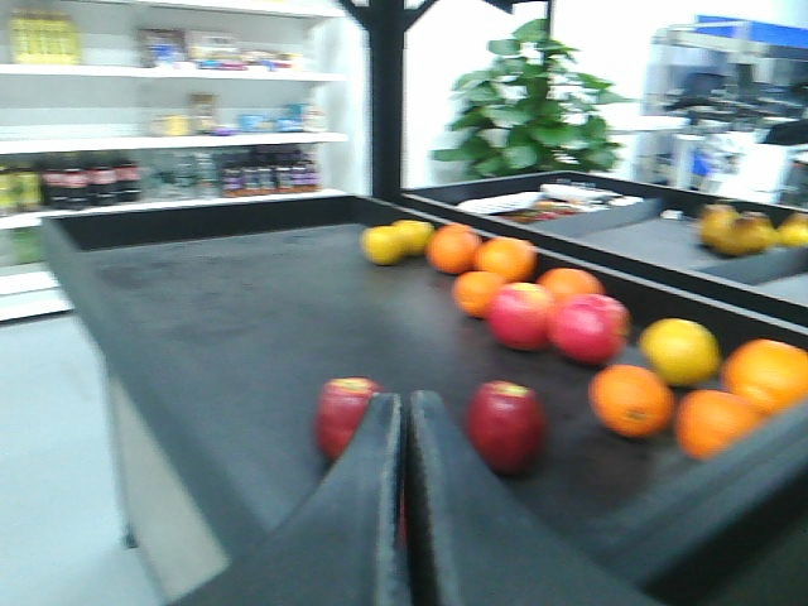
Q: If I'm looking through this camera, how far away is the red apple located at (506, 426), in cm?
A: 58.3
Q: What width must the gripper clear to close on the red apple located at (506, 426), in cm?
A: 8.0
